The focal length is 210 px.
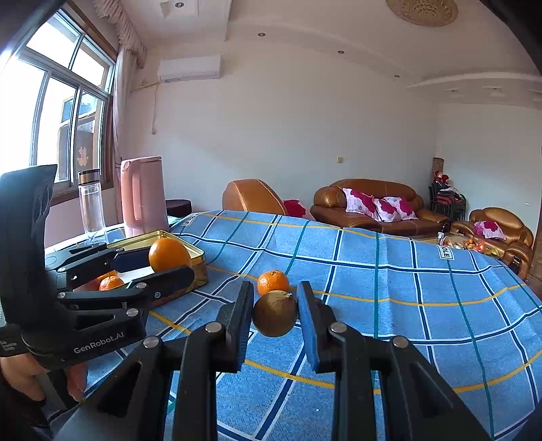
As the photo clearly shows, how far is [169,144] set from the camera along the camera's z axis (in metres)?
2.16

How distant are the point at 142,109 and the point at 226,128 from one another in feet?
3.84

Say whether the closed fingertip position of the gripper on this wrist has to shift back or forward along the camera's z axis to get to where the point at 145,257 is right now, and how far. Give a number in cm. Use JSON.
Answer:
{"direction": "forward", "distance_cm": 3.2}

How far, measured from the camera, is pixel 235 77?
2060 mm

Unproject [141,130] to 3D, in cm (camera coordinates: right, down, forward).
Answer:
(-165.3, -128.6, 198.5)

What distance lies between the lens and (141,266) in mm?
159

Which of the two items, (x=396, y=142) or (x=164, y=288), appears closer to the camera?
(x=164, y=288)

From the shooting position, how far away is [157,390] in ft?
0.15

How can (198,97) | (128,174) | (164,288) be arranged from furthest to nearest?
(198,97) > (128,174) > (164,288)

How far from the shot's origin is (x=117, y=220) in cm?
191.3

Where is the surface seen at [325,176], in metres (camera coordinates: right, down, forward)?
(0.719, -0.800, 2.772)

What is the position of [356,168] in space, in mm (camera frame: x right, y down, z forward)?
(1248, -980, 2835)

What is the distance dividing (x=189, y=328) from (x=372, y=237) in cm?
35.5

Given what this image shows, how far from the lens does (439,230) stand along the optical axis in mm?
2354

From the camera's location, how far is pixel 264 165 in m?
2.54

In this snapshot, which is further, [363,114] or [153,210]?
[363,114]

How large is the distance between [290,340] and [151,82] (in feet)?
9.84

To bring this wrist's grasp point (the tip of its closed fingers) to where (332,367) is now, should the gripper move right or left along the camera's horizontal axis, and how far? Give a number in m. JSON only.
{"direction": "right", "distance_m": 0.020}

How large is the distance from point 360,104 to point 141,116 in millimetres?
3109

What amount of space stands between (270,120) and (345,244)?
2474mm

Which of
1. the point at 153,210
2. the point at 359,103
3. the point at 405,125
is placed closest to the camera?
the point at 153,210

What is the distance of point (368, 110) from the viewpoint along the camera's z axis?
8.518 ft

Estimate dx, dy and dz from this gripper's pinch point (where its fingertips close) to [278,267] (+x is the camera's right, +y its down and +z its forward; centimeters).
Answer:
(0.8, 2.4, 24.3)

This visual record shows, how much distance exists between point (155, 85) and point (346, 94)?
2661 millimetres

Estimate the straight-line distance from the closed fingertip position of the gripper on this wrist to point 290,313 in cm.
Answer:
2.3

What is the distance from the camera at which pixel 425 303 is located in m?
0.24

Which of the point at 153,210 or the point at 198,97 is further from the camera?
the point at 198,97
